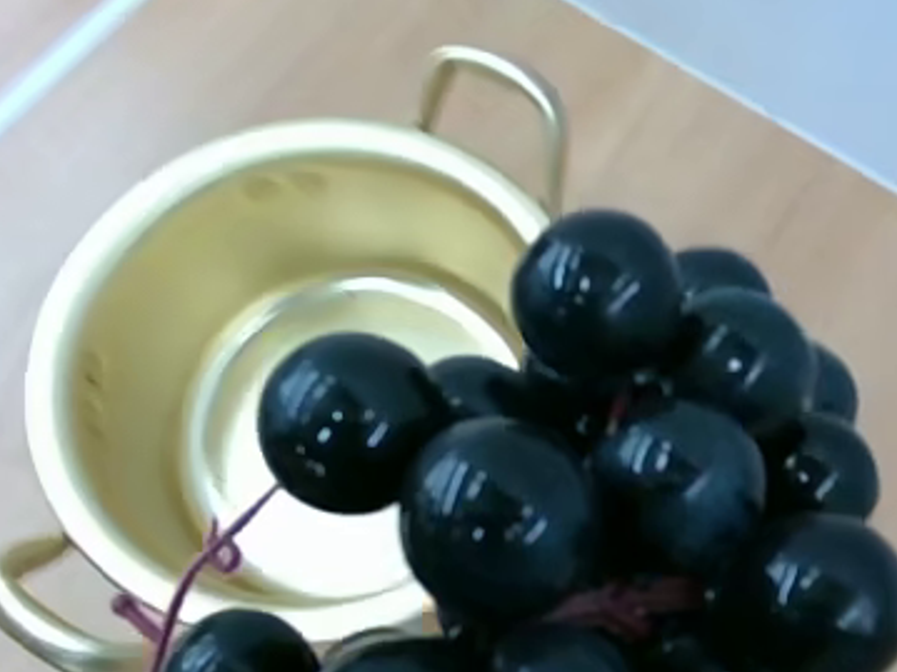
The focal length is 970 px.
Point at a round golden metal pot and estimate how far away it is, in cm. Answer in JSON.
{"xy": [286, 233], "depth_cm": 33.4}
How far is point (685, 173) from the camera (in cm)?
38.8
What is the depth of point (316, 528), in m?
0.330
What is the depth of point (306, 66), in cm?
40.5
